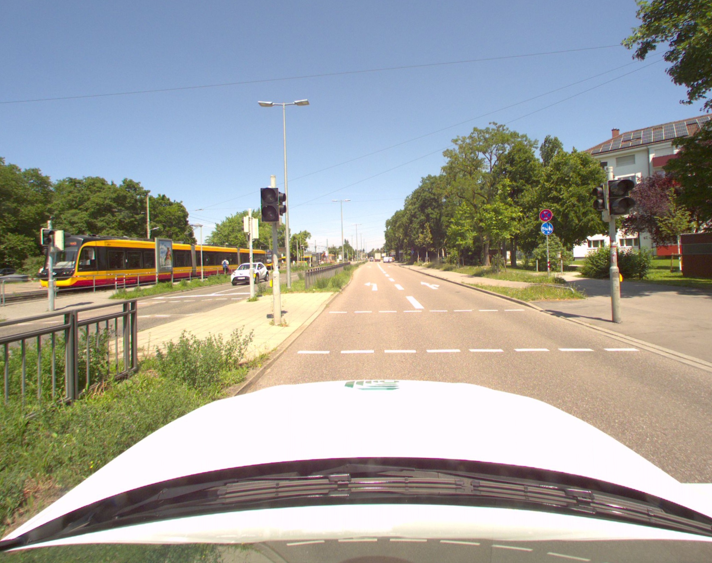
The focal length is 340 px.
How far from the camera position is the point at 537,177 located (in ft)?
112

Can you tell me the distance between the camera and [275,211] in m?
7.28

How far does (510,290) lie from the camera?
12565 mm

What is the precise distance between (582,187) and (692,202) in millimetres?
14871

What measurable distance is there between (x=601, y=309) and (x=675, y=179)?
8276 mm

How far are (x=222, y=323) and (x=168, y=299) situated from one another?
10219 millimetres

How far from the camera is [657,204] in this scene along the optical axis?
79.2 feet

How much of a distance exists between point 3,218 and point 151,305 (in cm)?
7210

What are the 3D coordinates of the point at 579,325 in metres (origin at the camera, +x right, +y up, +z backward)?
(4.86, -0.93, -7.21)

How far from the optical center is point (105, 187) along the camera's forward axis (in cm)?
5438

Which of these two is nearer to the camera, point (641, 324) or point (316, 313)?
point (641, 324)

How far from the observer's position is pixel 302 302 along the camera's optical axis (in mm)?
11232

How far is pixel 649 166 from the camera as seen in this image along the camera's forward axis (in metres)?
39.5

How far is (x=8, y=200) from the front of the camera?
198 feet

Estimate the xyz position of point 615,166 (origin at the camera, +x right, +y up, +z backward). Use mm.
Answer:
(34270, 14952, -41803)

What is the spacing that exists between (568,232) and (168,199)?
77.1 m

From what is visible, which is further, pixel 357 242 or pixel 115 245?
pixel 357 242

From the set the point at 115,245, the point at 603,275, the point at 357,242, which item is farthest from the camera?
the point at 357,242

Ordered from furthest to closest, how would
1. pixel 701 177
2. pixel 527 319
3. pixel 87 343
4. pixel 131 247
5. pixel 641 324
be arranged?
pixel 131 247, pixel 701 177, pixel 527 319, pixel 641 324, pixel 87 343

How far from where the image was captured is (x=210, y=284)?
23.4 metres

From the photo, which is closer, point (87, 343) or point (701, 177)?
point (87, 343)

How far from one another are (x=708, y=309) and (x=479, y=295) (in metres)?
6.19

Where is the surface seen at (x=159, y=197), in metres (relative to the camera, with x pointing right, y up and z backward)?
(-42.45, 18.06, -72.94)
